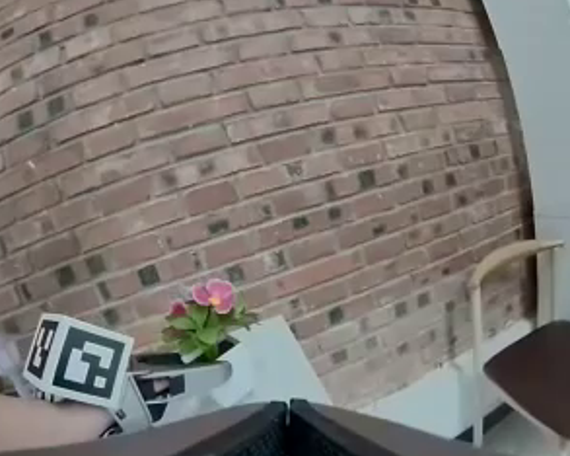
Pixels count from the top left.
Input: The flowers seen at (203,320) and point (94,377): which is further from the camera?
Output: flowers seen at (203,320)
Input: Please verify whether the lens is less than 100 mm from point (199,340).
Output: no
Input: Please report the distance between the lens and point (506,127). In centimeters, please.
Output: 80.7
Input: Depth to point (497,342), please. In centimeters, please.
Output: 84.2
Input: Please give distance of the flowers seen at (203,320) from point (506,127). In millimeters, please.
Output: 1049
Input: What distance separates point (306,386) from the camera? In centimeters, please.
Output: 37.6
